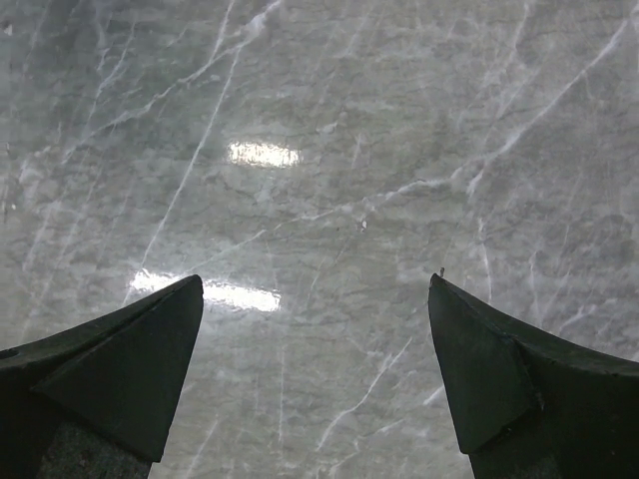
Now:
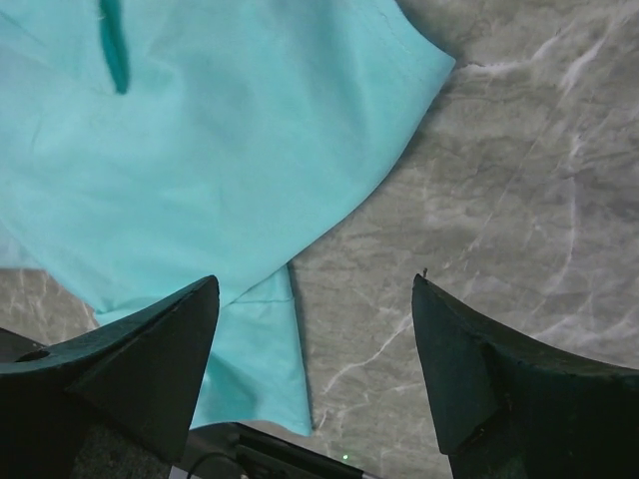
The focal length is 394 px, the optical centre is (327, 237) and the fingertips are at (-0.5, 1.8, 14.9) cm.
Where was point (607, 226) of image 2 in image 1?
[507, 272]
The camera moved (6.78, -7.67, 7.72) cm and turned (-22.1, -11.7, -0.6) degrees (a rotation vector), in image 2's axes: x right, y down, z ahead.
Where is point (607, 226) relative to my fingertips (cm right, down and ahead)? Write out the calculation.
Match in image 1: (507, 272)
Lens distortion: small
Without the rotation = (507, 272) rotated by (22.1, 11.7, 0.6) degrees = (628, 113)
Parallax in y = 113 − 226 = -113 px
Pixels from centre = 113 − 237 = -124 px
Depth = (focal length × move down − pixels from centre × move ahead) ÷ parallax = (394 × (-7.67) − (-124) × 7.72) ÷ (-113) = (-3021.98 − (-957.28)) ÷ (-113) = -2064.7 ÷ (-113) = 18.3 cm
Right of the camera ≈ 13.2 cm
Down from the camera ≈ -0.5 cm
Offset = (right, down, depth) − fingertips = (13.2, -0.5, 18.3) − (-0.5, 1.8, 14.9) = (13.7, -2.3, 3.4) cm
Would closing now pinch that exact spot? no
